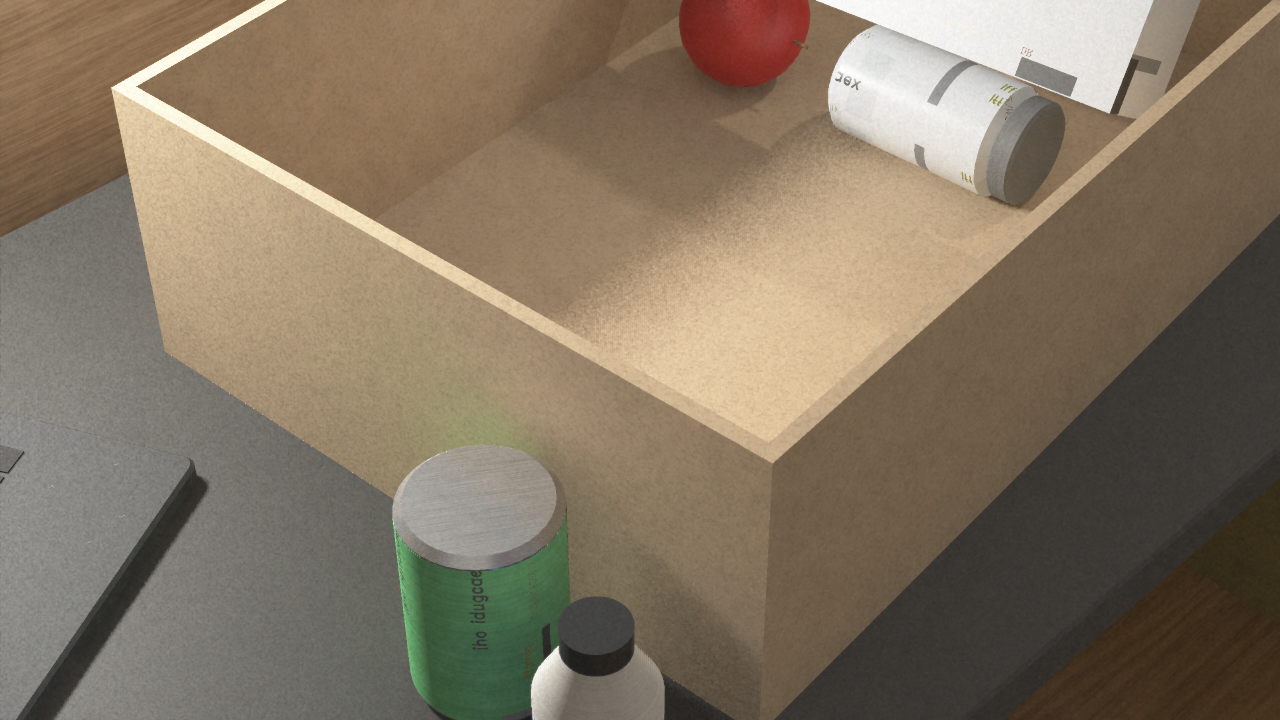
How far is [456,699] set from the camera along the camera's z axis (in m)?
0.954

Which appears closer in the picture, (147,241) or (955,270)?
(147,241)

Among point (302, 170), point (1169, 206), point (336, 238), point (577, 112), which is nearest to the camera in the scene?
point (336, 238)

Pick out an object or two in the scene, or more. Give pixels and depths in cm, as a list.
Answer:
- jar (946,114): 121.2 cm

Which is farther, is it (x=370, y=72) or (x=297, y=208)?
(x=370, y=72)

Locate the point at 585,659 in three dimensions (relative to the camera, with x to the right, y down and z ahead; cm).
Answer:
(-2.1, 11.5, 83.3)

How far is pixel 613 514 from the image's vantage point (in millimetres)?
945

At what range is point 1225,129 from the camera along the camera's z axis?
1099 millimetres

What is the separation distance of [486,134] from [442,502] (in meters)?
0.413

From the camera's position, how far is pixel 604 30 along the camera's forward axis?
4.364 feet

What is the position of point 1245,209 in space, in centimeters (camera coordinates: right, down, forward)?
(33.1, -8.2, 118.4)

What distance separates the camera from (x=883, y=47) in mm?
1242

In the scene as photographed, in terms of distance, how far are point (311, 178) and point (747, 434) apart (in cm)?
40.4

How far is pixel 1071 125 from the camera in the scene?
1297mm

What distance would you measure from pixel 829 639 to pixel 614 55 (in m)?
0.499

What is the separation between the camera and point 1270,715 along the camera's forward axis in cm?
173.1

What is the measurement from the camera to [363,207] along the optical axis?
122.0cm

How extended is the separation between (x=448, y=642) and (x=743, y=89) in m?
0.512
